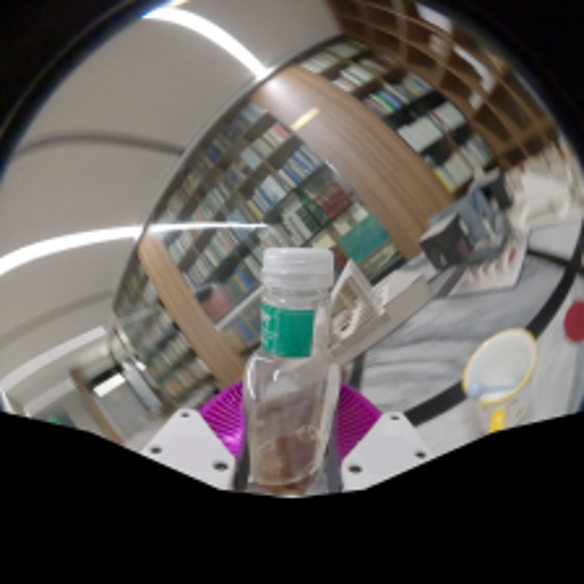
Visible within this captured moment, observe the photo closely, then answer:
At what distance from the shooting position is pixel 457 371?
0.293 metres

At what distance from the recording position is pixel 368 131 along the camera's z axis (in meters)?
1.690

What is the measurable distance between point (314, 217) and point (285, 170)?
0.583 meters

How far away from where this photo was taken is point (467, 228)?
0.421 metres

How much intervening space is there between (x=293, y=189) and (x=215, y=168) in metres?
1.071

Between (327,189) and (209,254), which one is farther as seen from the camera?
(209,254)

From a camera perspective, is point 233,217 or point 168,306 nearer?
point 233,217

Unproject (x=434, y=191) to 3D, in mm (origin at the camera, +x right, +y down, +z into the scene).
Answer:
(1297, -912, 1638)

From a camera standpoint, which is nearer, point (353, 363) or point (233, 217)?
point (353, 363)

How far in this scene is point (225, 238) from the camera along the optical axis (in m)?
2.506

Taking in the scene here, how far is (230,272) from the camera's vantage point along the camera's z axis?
8.492 ft

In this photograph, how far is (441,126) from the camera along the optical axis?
1394 mm

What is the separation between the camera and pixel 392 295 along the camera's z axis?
65.8cm

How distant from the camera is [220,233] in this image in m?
2.511

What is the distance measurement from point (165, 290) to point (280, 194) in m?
2.241

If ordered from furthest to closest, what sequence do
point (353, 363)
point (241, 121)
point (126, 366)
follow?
point (126, 366), point (241, 121), point (353, 363)

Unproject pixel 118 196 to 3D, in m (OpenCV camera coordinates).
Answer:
(-2.287, -1.242, 2.118)

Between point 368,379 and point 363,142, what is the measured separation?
2.098 meters

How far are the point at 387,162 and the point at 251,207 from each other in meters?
1.459

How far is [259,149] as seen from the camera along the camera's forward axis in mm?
2109

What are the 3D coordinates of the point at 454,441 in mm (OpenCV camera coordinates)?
(208, 193, 178)

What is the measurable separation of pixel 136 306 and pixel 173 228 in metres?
1.830

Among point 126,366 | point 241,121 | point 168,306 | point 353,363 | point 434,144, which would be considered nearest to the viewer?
point 353,363
